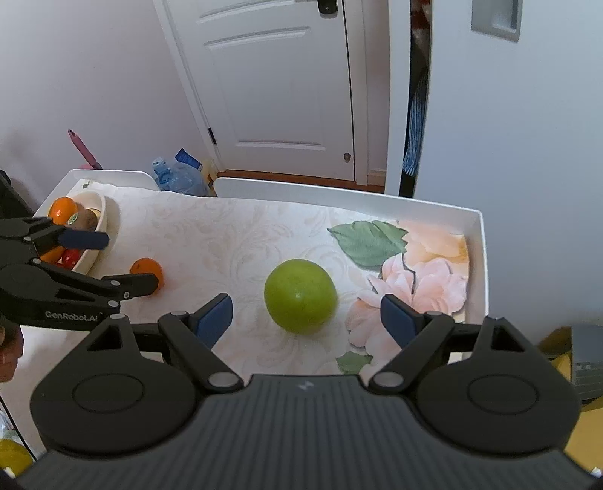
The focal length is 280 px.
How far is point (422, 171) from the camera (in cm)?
28.7
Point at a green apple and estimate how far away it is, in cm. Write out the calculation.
Pixel: (300, 296)
Edge pixels: (273, 269), (326, 322)
Size in the image = sqrt((326 - 273)**2 + (322 - 269)**2) = 75 px
True size ~ 5.3 cm
Depth = focal length * true size / size in the image = 280 * 5.3 / 75 = 19.8 cm
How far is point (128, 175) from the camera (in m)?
0.338
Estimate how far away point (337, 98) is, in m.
1.042
